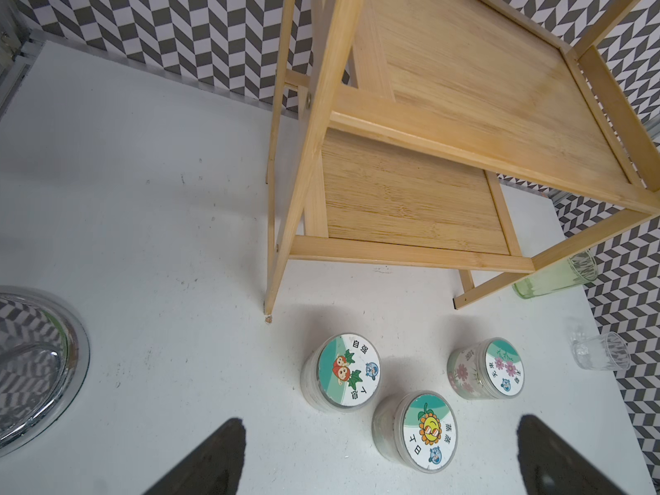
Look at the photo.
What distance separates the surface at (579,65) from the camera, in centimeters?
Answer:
I'd say 32.1 centimeters.
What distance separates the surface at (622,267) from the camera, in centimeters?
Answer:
I'd say 61.2 centimeters.
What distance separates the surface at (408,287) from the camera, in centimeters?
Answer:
I'd say 48.3 centimeters.
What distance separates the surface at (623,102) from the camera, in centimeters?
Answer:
I'd say 26.9 centimeters.
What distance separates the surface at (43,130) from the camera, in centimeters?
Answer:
I'd say 42.8 centimeters.
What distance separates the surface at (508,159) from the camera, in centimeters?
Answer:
I'd say 17.9 centimeters.
